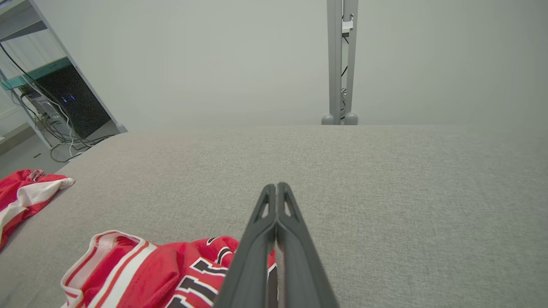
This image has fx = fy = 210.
Is the camera closer to the surface at (x=118, y=77) than to the surface at (x=343, y=77)? True or false?
False.
The surface at (x=337, y=210) vs the surface at (x=189, y=120): is the first one farther from the camera? True or false?
False.
Which object lies further away from the lens, the surface at (x=230, y=205) or the surface at (x=147, y=23)?
The surface at (x=147, y=23).
